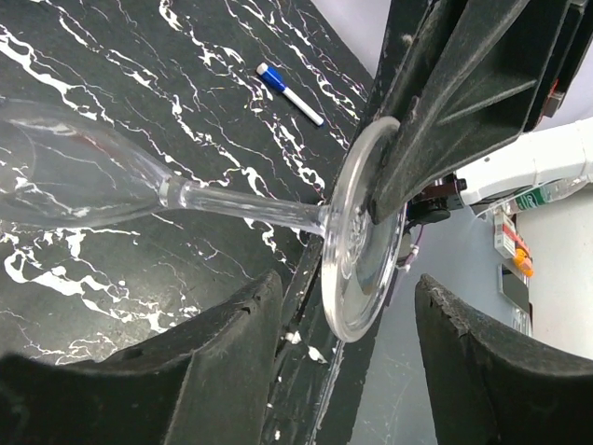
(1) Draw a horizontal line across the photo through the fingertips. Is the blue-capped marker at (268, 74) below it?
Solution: No.
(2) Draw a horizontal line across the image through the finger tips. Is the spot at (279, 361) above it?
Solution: No.
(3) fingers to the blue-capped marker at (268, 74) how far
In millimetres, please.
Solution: 410mm.
